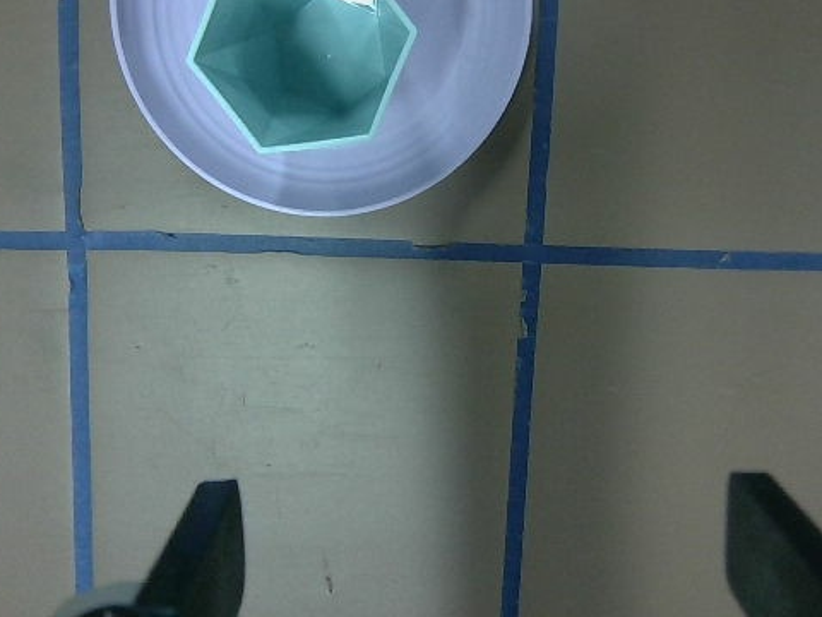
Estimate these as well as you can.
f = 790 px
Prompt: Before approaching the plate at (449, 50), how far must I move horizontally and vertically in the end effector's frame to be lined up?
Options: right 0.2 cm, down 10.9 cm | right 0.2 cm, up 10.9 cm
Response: right 0.2 cm, up 10.9 cm

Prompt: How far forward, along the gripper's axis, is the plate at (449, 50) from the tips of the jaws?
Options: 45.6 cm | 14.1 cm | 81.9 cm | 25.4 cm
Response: 25.4 cm

